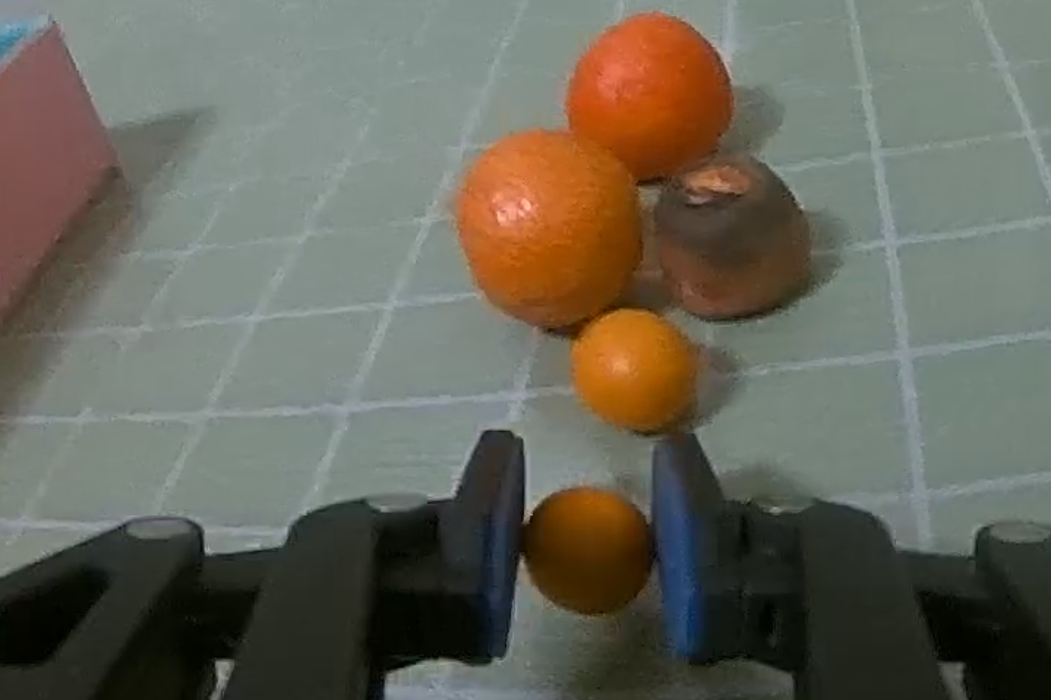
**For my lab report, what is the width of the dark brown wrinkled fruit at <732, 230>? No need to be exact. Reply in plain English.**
In reality, the dark brown wrinkled fruit at <732, 230> is 29 mm wide.

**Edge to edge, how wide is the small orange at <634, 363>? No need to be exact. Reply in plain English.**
For the small orange at <634, 363>, the width is 21 mm.

